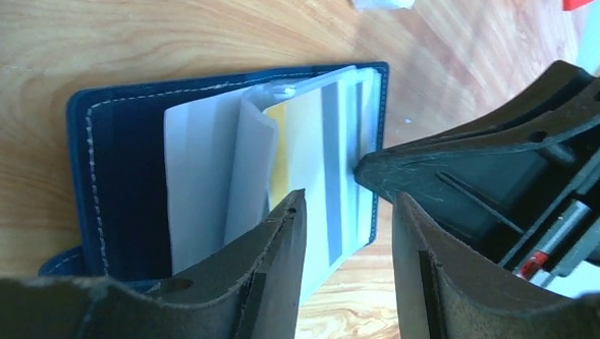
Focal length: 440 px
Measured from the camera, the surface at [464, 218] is 20.1 centimeters away.
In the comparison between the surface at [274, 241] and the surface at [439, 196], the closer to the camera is the surface at [274, 241].
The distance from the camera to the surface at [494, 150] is 18.1 centimeters.
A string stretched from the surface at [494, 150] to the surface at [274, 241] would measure 12.3 centimeters.
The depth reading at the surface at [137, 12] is 12.7 centimeters.
